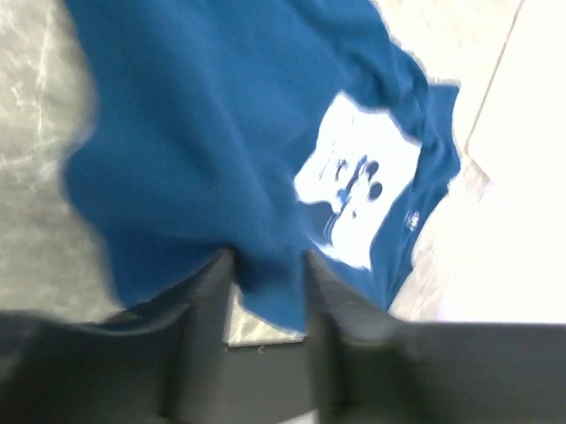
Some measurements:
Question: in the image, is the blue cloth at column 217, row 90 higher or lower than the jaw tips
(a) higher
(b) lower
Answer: a

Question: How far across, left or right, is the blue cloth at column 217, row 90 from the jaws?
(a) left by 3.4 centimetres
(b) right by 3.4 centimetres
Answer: a

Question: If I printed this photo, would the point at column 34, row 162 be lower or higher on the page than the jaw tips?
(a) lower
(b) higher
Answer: b

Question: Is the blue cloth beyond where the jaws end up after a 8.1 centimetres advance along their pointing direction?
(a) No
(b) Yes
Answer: b

